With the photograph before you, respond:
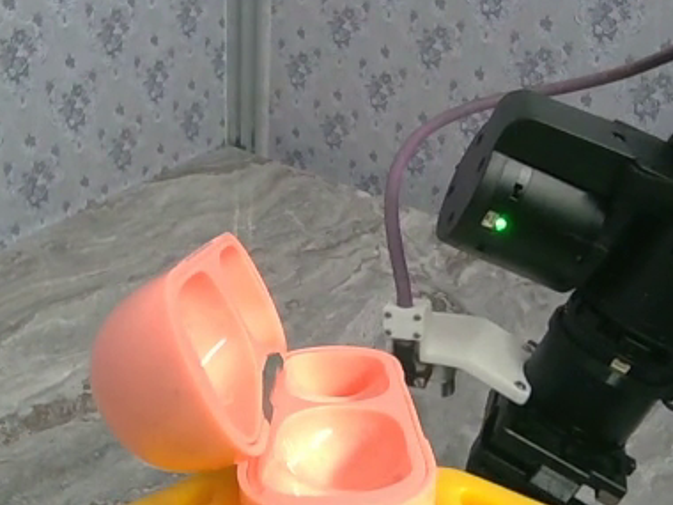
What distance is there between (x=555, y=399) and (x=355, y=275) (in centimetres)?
36.2

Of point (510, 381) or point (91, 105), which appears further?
point (91, 105)

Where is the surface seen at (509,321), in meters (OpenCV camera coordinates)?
(0.152, 0.061, 0.614)

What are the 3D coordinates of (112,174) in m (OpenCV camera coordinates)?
(-0.251, -0.087, 0.775)

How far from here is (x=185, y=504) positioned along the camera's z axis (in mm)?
76

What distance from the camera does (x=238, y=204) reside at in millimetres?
759

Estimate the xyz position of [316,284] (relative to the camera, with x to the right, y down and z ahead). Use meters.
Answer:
(-0.019, 0.029, 0.635)

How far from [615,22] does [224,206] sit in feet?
1.418

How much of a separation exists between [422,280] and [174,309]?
0.595 meters

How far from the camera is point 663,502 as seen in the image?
453mm

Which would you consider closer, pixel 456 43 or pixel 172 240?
pixel 172 240

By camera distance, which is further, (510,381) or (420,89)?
(420,89)

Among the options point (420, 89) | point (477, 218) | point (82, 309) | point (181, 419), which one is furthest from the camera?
point (420, 89)

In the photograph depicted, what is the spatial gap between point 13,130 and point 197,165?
231 millimetres

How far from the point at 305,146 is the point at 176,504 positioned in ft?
2.810

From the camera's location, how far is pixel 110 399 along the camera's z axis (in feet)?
0.229

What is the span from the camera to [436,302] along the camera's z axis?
2.059 ft

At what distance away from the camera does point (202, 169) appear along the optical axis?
82.9 cm

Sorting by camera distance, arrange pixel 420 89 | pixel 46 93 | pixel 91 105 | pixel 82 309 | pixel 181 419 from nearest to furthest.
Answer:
pixel 181 419, pixel 82 309, pixel 46 93, pixel 91 105, pixel 420 89

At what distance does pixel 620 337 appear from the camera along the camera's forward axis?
288 millimetres

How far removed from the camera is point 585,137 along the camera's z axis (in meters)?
0.264

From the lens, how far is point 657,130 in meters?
0.678

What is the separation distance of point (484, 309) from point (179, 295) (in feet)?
1.871
